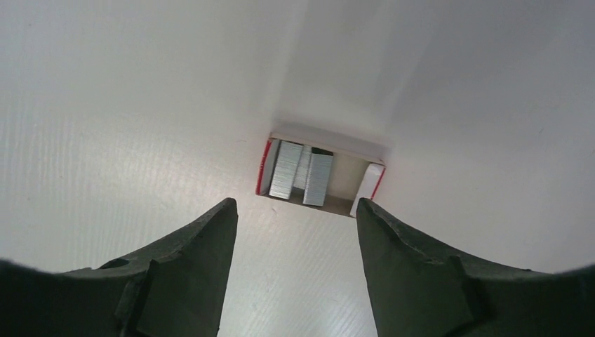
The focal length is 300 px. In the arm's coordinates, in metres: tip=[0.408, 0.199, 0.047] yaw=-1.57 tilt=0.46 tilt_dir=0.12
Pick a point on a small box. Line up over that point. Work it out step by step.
Small box: at (358, 168)
Where the gripper would land: (299, 177)
Gap right in the picture ≈ 0.035 m
Gap up in the picture ≈ 0.004 m
Picture right, in the arm's axes = (cos(yaw), sin(yaw)) = (cos(-1.57), sin(-1.57)) = (0.001, -1.000)
Picture up, in the arm's axes = (-sin(yaw), cos(yaw)) = (1.000, 0.001)
Move = gap right · picture right + gap up · picture up = 0.035 · (0.001, -1.000) + 0.004 · (1.000, 0.001) = (0.004, -0.035) m
Target = tip + move = (0.408, 0.199) + (0.004, -0.035) = (0.412, 0.164) m
Distance to move = √(0.004² + (-0.035)²) = 0.035 m
Already lined up (within 0.02 m)? 0.035 ≥ 0.02, so no
